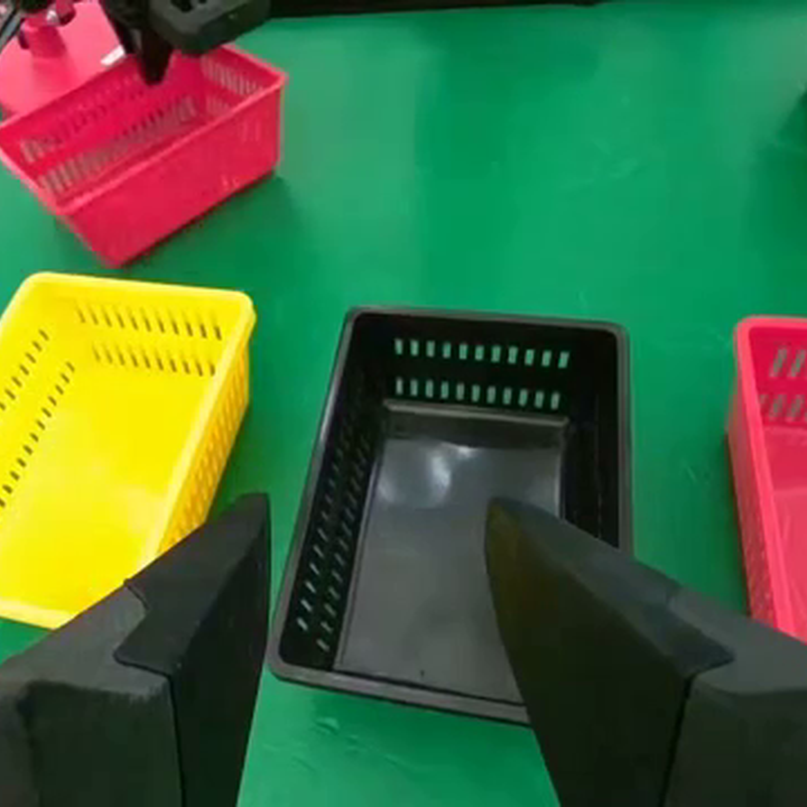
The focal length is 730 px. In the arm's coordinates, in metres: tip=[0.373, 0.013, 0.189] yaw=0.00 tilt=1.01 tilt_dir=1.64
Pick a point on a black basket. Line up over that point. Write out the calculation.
Black basket: pixel (462, 505)
Going straight down, the gripper lands at: (404, 781)
Error right in the picture ≈ 0.033 m
Error up in the picture ≈ 0.103 m
Picture right, in the arm's axes = (cos(yaw), sin(yaw)) = (cos(0.00), sin(0.00)) = (1.000, 0.000)
Picture up, in the arm's axes = (-sin(yaw), cos(yaw)) = (0.000, 1.000)
Move = error right · picture right + error up · picture up = 0.033 · (1.000, 0.000) + 0.103 · (0.000, 1.000) = (0.033, 0.103) m
Target = tip + move = (0.373, 0.013) + (0.033, 0.103) = (0.406, 0.116) m
Length of the move = √(0.033² + 0.103²) = 0.108 m
Lined up before moving (within 0.02 m)? 0.108 ≥ 0.02, so no
